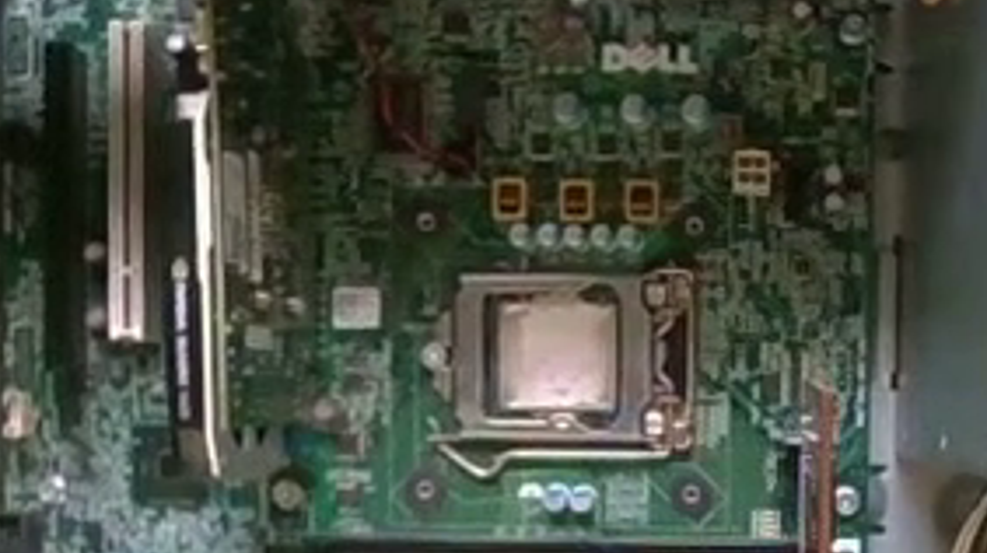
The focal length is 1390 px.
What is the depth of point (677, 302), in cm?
38.4
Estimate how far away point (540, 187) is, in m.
0.387
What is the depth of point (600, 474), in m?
0.391
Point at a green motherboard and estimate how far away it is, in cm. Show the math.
Location: (516, 183)
Opposite edges: (4, 305), (868, 333)
Size in the image = √((868 - 4)² + (333 - 305)²) = 864 px
Actual size ≈ 24.3 cm
Distance from the camera = focal length × actual size / size in the image = 1390 × 24.3 / 864 = 39.1 cm
